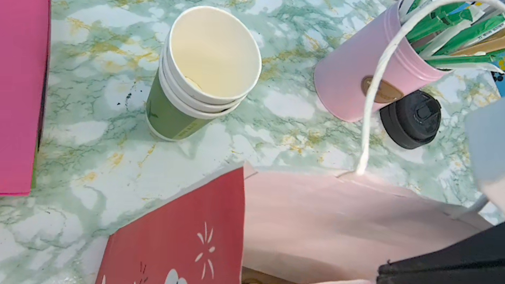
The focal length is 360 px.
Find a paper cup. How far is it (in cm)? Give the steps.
Position in the image: (211, 50)
Opposite edges: (171, 28), (254, 85)
Span in the image = √((254 − 171)² + (85 − 28)²) = 101 px
Physical span ≈ 9.0 cm
Distance = focal length × physical span / span in the image = 360 × 9.0 / 101 = 32.1 cm
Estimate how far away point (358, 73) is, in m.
0.49
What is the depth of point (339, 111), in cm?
53.8
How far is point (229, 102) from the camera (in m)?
0.31
